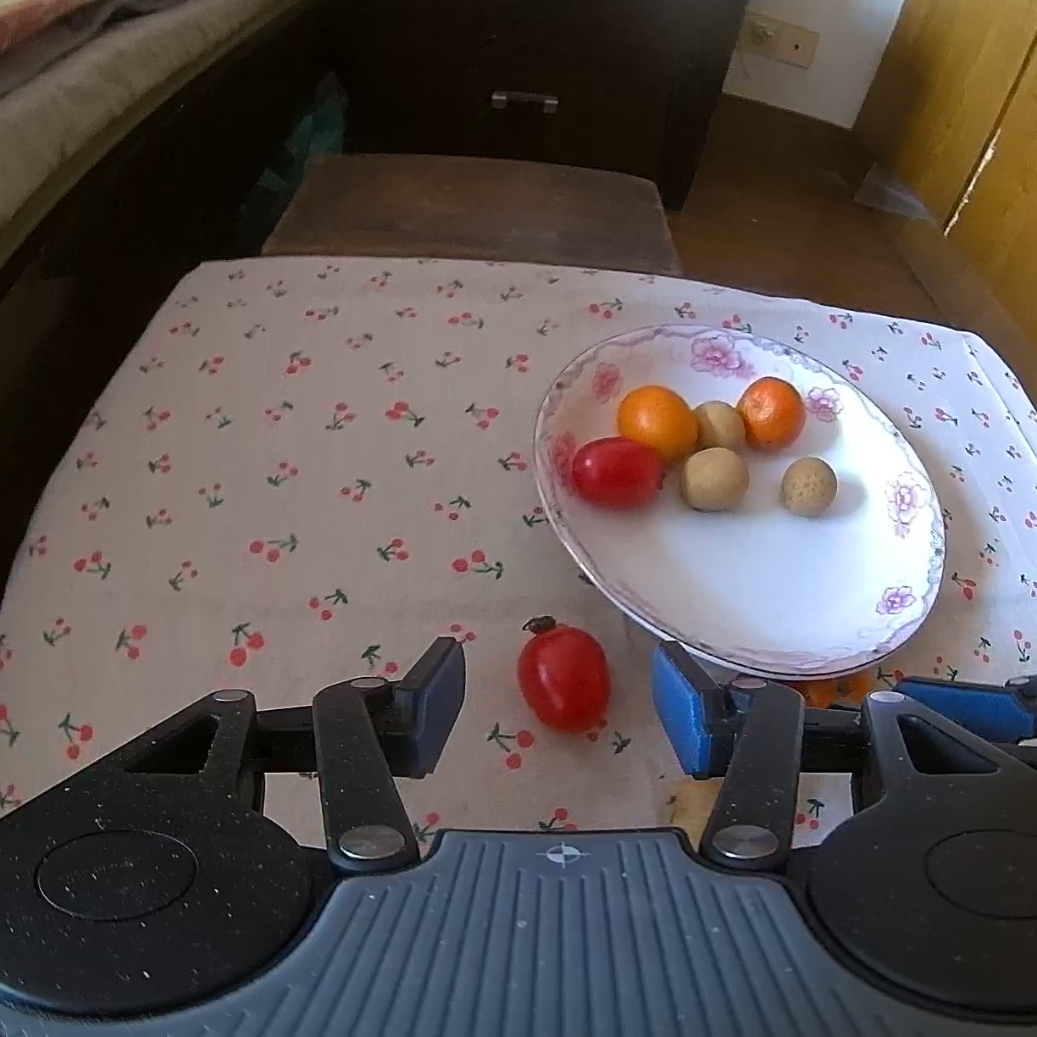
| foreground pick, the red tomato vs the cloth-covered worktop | red tomato |
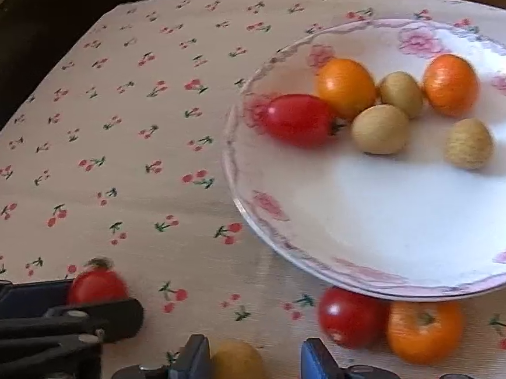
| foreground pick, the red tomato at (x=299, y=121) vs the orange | orange |
